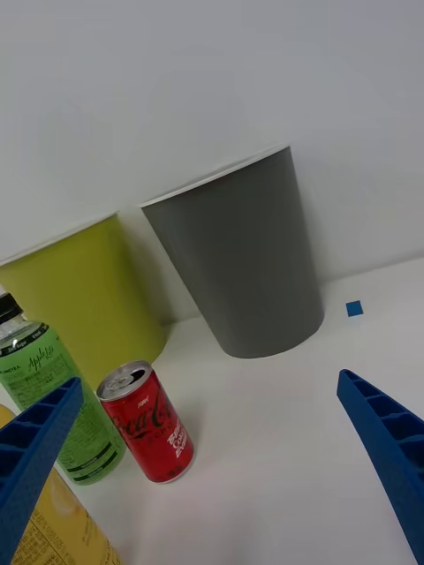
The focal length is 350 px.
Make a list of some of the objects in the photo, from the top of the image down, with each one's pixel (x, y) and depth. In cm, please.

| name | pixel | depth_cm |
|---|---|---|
| gray trash bin | [237, 239] | 37.8 |
| yellow-green trash bin | [85, 283] | 46.5 |
| green plastic bottle | [34, 359] | 31.1 |
| red soda can | [132, 395] | 27.5 |
| yellow drink container | [59, 531] | 20.8 |

